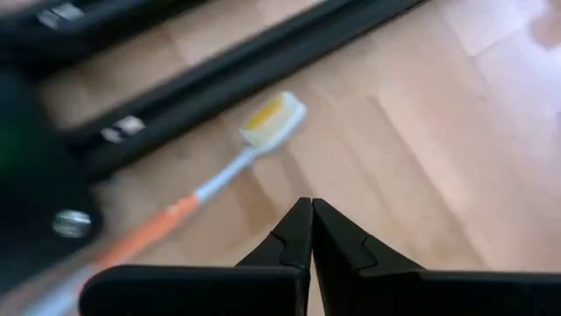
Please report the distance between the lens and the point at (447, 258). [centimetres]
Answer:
The depth is 15.2 centimetres.
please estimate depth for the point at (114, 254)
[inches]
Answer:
The camera is 5.1 inches from the point at (114, 254).
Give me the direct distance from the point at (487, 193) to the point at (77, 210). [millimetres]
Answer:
203 millimetres
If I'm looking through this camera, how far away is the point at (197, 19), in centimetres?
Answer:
That's 14.9 centimetres.
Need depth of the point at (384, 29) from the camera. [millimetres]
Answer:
It's roughly 163 millimetres from the lens.
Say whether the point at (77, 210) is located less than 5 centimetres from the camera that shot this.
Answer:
no
